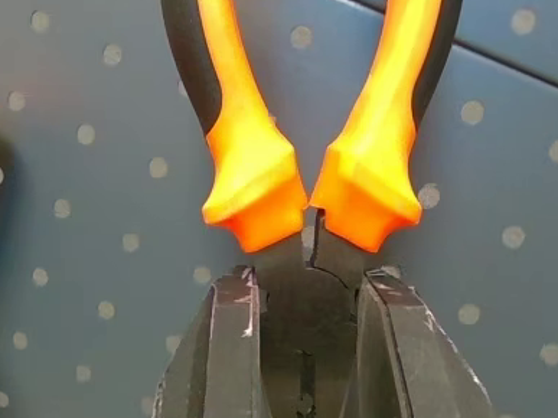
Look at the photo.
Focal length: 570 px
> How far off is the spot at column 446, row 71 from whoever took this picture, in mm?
153
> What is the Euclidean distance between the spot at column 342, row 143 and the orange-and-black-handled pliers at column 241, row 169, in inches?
0.8
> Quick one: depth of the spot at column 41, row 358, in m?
0.181
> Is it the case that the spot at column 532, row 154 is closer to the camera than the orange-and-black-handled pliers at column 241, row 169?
no
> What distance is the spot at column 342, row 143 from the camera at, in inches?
4.2
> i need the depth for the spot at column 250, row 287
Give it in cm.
10.8
